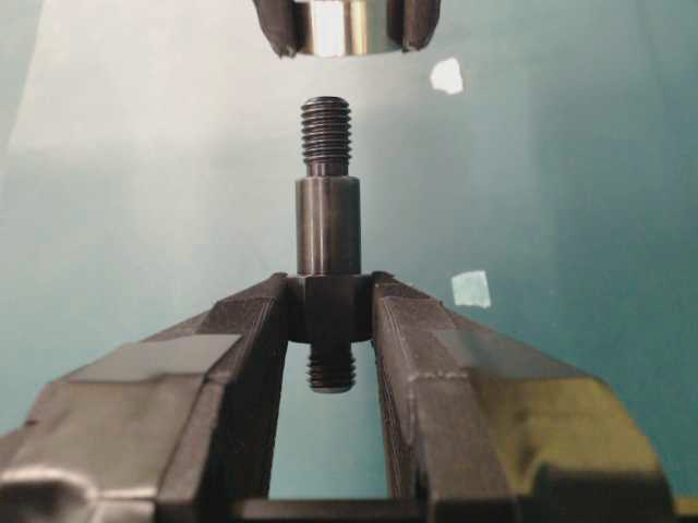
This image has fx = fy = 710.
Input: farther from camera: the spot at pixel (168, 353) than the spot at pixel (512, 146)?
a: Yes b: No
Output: b
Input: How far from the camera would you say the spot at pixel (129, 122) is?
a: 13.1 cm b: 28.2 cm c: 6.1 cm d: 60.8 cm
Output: b
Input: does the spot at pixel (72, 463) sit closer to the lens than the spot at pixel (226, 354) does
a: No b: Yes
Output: b
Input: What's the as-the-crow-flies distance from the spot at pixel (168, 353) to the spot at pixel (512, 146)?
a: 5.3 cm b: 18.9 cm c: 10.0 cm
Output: b
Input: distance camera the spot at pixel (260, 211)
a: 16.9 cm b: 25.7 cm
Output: b
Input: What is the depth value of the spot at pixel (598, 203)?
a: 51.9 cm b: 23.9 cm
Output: b
